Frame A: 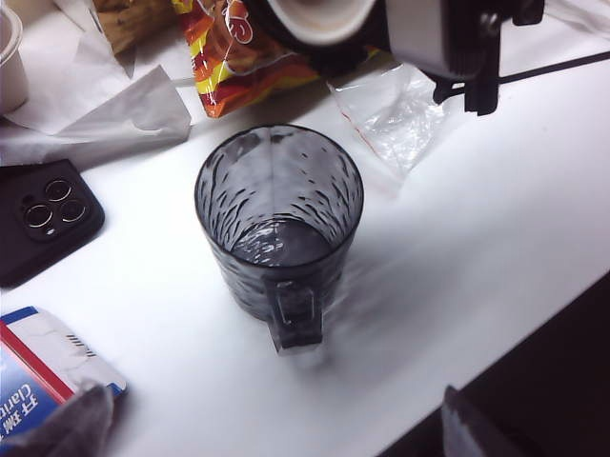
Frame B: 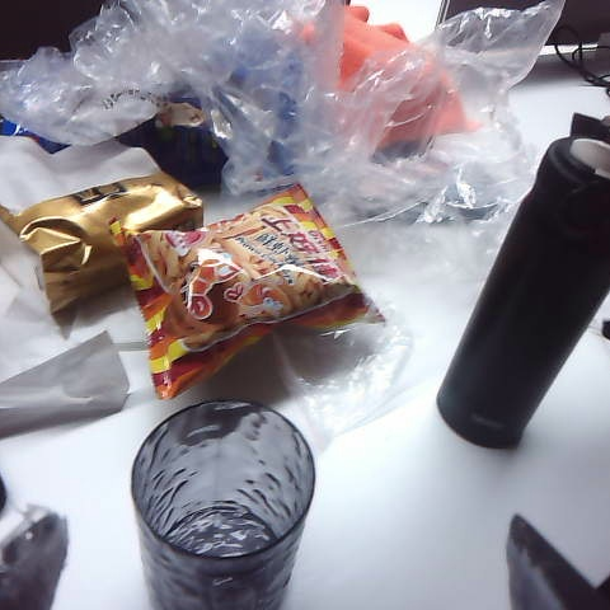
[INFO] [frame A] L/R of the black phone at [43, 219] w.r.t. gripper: Left.
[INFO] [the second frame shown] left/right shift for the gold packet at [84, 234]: Left 16.8 centimetres.
